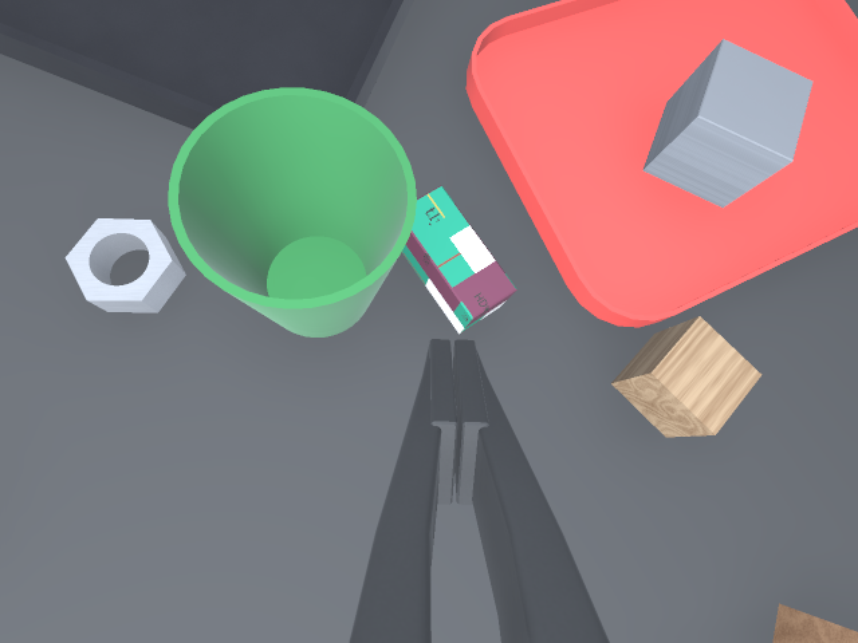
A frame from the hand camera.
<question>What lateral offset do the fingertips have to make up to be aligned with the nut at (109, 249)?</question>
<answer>Looks like 15.4 centimetres to the left.</answer>
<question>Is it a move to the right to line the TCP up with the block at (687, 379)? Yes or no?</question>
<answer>Yes</answer>
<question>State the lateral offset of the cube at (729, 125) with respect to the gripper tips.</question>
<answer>Best guess: 13.9 centimetres to the right.</answer>
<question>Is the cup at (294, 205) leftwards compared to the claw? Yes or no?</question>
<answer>Yes</answer>
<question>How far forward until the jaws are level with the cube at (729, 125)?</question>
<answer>13.3 centimetres in the pointing direction.</answer>
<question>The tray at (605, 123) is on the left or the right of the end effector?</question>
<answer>I'm going with right.</answer>
